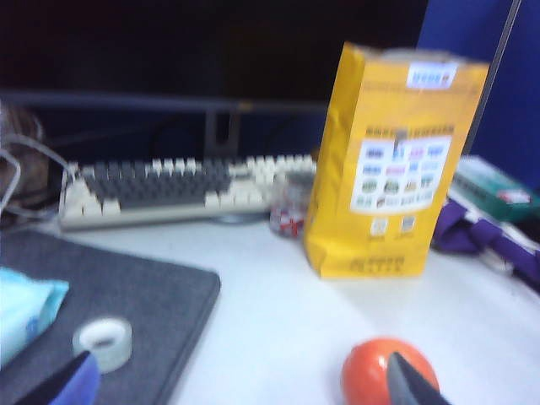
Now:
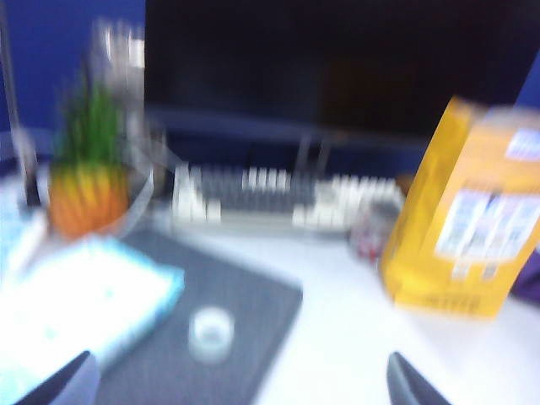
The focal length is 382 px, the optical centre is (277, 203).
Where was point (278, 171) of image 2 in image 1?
[185, 159]
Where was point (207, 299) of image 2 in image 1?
[100, 303]
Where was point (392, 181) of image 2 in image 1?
[309, 156]
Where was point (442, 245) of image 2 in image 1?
[357, 201]
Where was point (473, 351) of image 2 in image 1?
[404, 307]
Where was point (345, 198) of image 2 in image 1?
[262, 176]
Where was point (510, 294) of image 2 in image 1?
[432, 245]
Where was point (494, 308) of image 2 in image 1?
[418, 261]
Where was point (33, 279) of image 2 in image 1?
out of view
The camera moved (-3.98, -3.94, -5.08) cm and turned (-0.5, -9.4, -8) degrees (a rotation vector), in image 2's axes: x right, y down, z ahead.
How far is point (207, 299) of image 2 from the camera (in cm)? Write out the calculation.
In image 1: (100, 303)
Lens distortion: small
Without the rotation = (100, 303) rotated by (0.5, 9.4, 8) degrees = (161, 274)
Parallax in x = 161 - 207 = -46 px
Pixels from centre = 161 - 277 = -116 px
Depth = (focal length * move right - pixels from centre * move ahead) / parallax = (382 * (-3.98) - (-116) * (-5.08)) / (-46) = (-1520.36 - 589.28) / (-46) = -2109.64 / (-46) = 45.9 cm
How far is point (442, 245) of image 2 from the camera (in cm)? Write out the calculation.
In image 1: (357, 201)
Lens distortion: small
Without the rotation = (357, 201) rotated by (0.5, 9.4, 8) degrees = (425, 214)
Parallax in y = 214 - 245 = -31 px
Pixels from centre = 214 - 203 = 11 px
Depth = (focal length * move down - pixels from centre * move ahead) / parallax = (382 * (-3.94) - 11 * (-5.08)) / (-31) = (-1505.08 - (-55.88)) / (-31) = -1449.2 / (-31) = 46.7 cm
